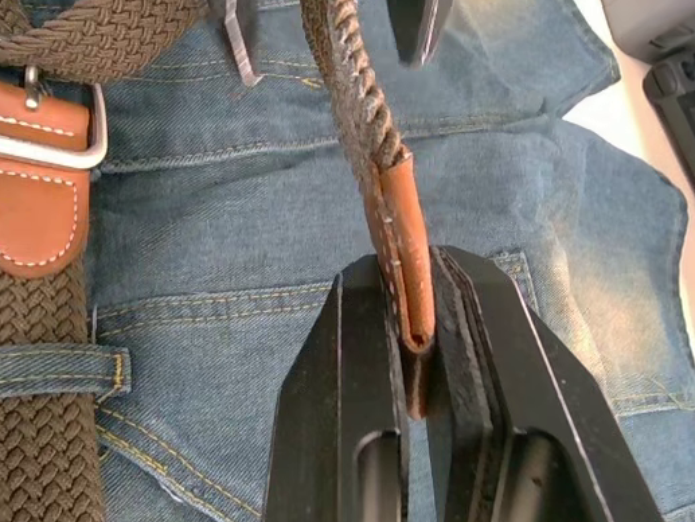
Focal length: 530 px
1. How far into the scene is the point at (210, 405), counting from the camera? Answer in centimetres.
I'd say 17.4cm.
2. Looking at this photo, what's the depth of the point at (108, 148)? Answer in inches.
6.9in from the camera.
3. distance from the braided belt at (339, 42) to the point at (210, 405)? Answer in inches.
Estimated: 5.1in.
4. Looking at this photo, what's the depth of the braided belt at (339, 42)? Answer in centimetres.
It's roughly 8.5cm from the lens.
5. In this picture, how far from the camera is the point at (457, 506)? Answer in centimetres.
Estimated at 6.6cm.
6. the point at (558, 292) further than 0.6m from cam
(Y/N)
N.
